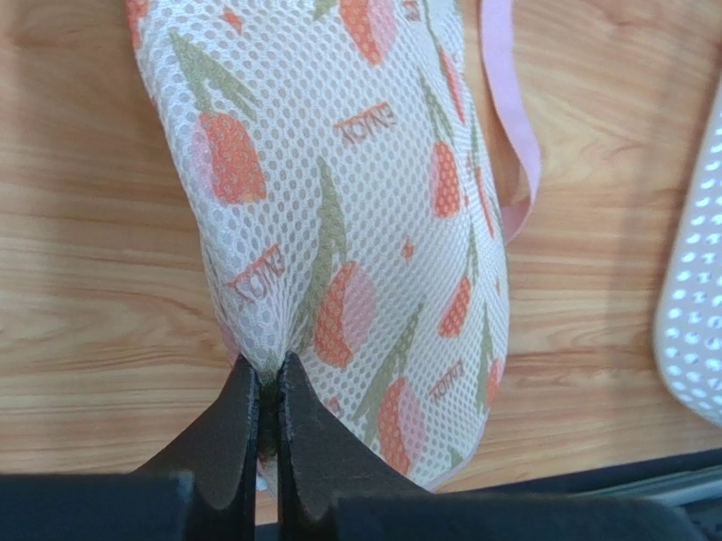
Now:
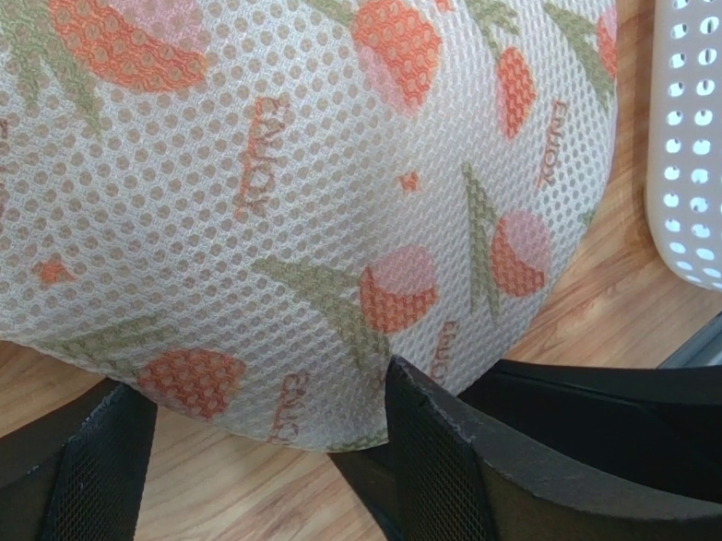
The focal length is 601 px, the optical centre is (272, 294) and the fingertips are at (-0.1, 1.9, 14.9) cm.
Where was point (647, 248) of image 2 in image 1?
[648, 358]
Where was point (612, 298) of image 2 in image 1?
[615, 378]
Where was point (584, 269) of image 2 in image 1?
[599, 341]
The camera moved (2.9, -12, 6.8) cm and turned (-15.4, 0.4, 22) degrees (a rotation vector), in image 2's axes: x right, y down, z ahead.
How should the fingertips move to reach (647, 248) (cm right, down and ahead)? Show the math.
Same point in image 1: (648, 358)
Lens distortion: small
With the camera's turn undone = (648, 358) rotated by (15.4, -0.4, -22) degrees = (622, 48)
Shift in y = 48 - 248 = -200 px
Pixels from centre = 48 - 294 = -246 px
Depth = (focal length * move down - pixels from centre * move ahead) / shift = (601 * (-12) - (-246) * 6.8) / (-200) = (-7212 - (-1672.8)) / (-200) = -5539.2 / (-200) = 27.7 cm
Right of the camera ≈ 17.5 cm
Down from the camera ≈ -2.2 cm
Offset = (right, down, depth) - fingertips = (17.5, -2.2, 27.7) - (-0.1, 1.9, 14.9) = (17.6, -4.1, 12.8) cm
If I closed now, would that point be between the fingertips? no
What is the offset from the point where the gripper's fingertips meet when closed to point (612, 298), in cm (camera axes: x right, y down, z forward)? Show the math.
Same point in image 1: (615, 378)
Lens distortion: small
With the camera's turn undone = (615, 378) rotated by (15.4, -0.4, -22) degrees = (594, 82)
Shift in y = 82 - 298 = -216 px
Pixels from centre = 82 - 294 = -212 px
Depth = (focal length * move down - pixels from centre * move ahead) / shift = (601 * (-12) - (-212) * 6.8) / (-216) = (-7212 - (-1441.6)) / (-216) = -5770.4 / (-216) = 26.7 cm
Right of the camera ≈ 15.3 cm
Down from the camera ≈ 0.2 cm
Offset = (right, down, depth) - fingertips = (15.3, 0.2, 26.7) - (-0.1, 1.9, 14.9) = (15.4, -1.7, 11.8) cm
If I closed now, would that point be between the fingertips? no
